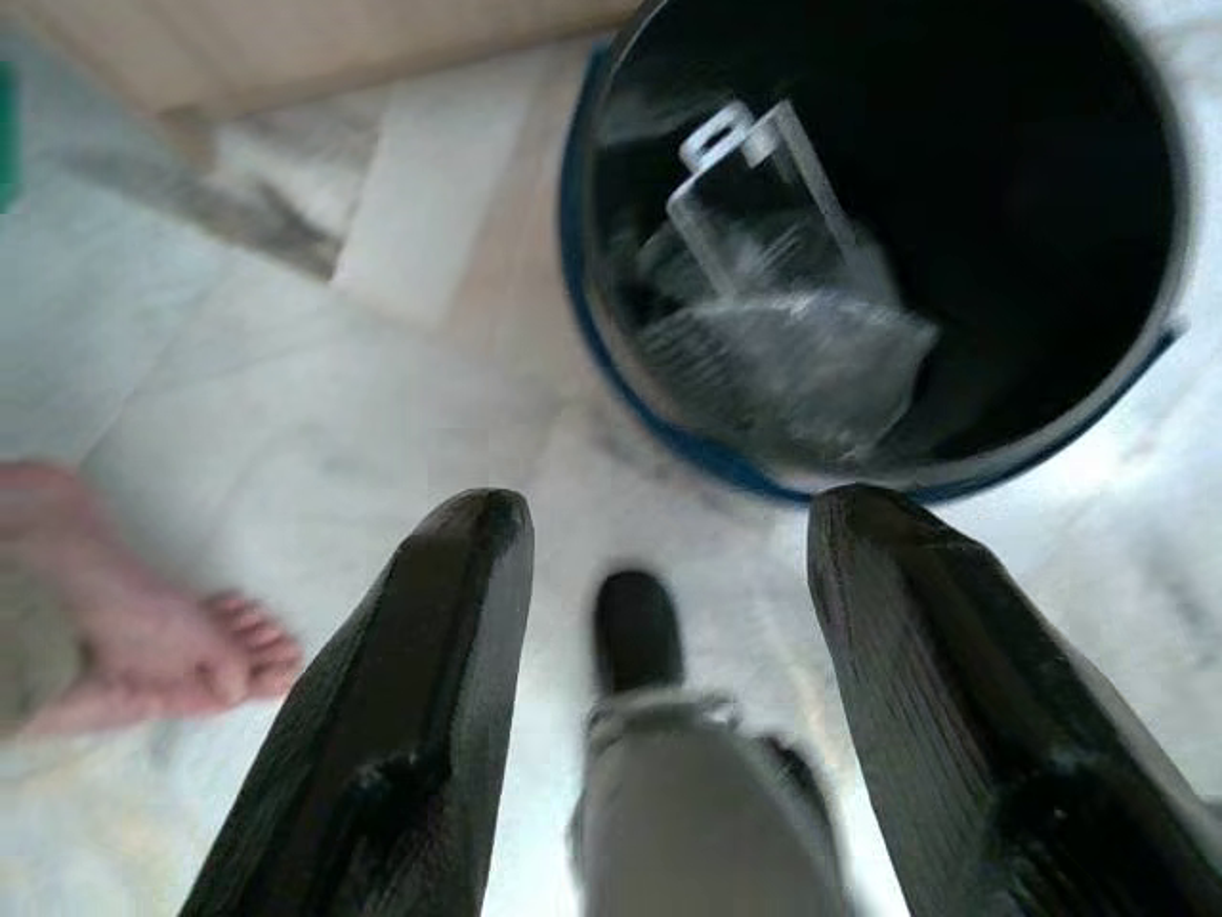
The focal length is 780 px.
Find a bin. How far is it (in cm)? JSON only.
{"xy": [583, 251], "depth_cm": 39.0}
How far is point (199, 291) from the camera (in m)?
0.686
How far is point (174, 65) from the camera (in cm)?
56.0
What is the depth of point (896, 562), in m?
0.075
